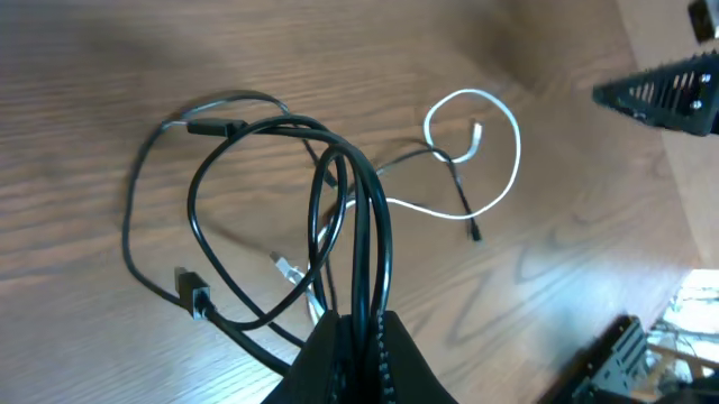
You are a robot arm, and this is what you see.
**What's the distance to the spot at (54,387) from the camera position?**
24.6 centimetres

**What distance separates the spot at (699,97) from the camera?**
30.1 centimetres

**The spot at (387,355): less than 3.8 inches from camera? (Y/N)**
Y

